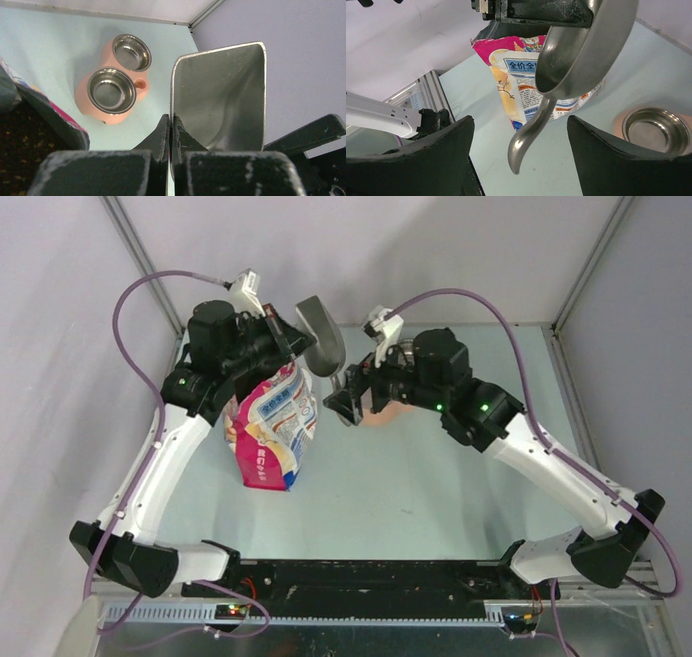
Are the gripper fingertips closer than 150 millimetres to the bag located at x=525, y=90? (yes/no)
no
